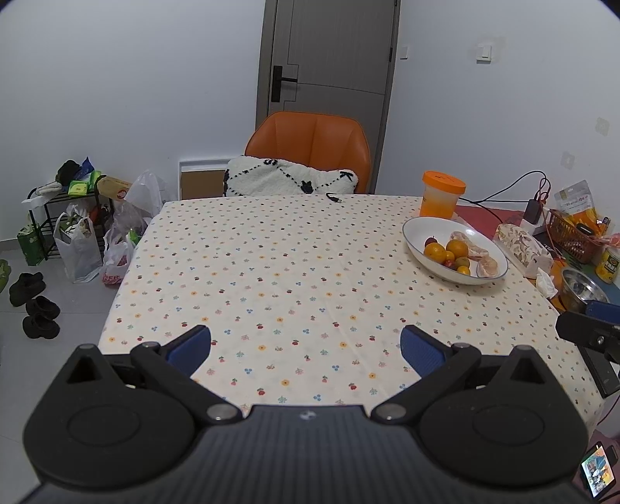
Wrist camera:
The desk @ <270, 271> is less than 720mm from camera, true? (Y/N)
Y
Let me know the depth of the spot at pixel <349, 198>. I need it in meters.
approximately 0.669m
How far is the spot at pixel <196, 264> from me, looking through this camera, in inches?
approximately 15.7in
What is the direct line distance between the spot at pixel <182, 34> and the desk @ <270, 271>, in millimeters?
approximately 1645mm
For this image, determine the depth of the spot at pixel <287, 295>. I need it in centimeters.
approximately 36.3cm
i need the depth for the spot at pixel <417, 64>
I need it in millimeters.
approximately 1315mm
